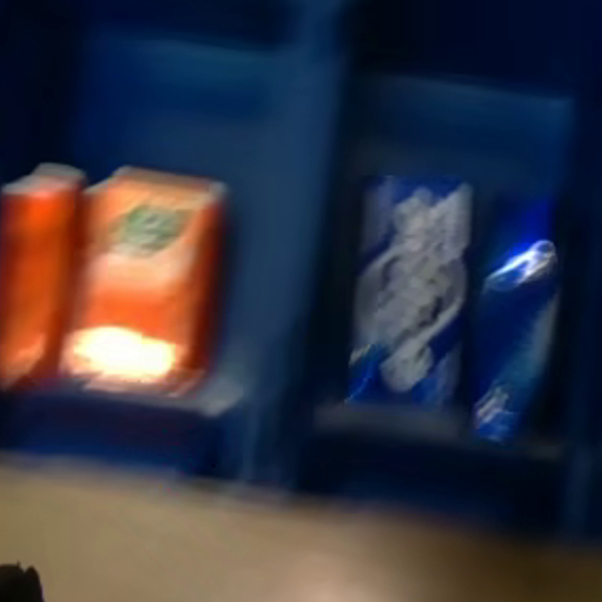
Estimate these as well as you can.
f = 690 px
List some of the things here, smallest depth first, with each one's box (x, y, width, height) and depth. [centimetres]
1. orange snack packet: [63, 169, 163, 224]; 21.7 cm
2. blue snack packet: [471, 199, 89, 242]; 22.9 cm
3. blue snack packet: [349, 177, 122, 231]; 23.1 cm

